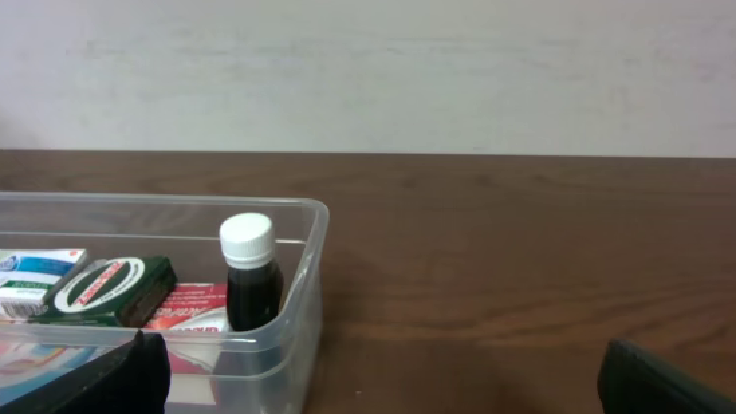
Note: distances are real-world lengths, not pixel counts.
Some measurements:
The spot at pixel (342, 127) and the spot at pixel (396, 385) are 391 mm apart.
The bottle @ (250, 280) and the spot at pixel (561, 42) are 474 mm apart.
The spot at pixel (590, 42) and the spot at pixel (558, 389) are 425 mm apart.
